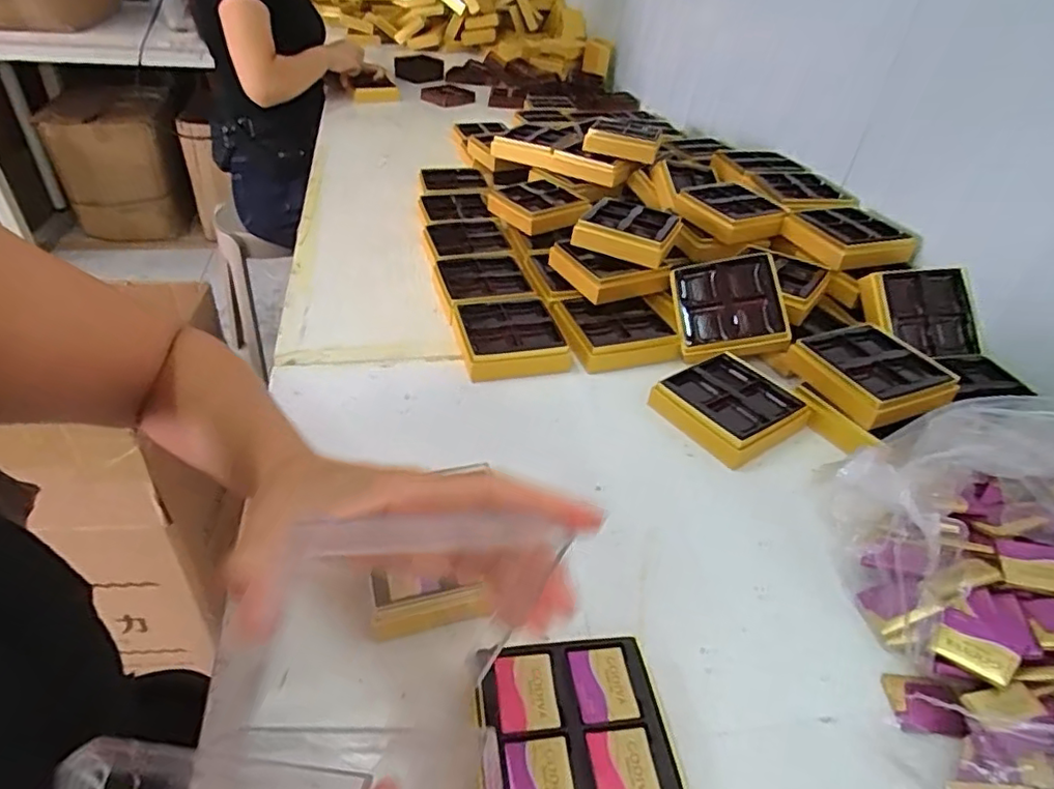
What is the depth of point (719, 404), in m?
0.529
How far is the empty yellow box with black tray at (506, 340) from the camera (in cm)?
60.8
